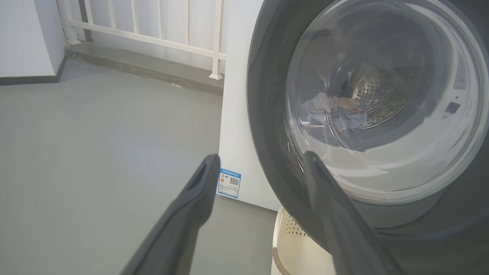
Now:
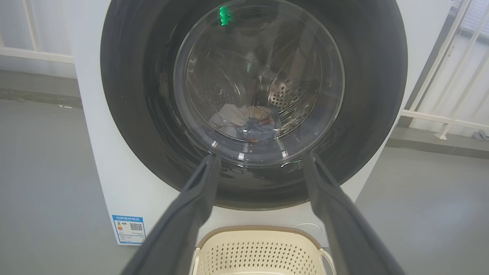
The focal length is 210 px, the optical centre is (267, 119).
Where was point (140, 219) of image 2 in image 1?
[239, 176]
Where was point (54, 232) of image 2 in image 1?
[171, 175]
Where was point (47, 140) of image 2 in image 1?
[163, 109]
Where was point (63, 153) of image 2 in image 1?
[174, 120]
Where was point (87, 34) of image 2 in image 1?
[239, 26]
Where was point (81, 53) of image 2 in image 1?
[232, 40]
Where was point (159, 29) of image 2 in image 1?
[294, 25]
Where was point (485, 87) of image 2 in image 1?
out of view
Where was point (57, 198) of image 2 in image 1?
[172, 151]
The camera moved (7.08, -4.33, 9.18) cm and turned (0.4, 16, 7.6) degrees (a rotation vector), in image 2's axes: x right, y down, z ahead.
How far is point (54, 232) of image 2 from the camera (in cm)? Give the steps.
Match in image 1: (171, 175)
Lens distortion: too large to triangulate
Estimated depth ≈ 51.8 cm
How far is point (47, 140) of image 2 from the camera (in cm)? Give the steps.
Match in image 1: (163, 109)
Lens distortion: too large to triangulate
Estimated depth ≈ 80.7 cm
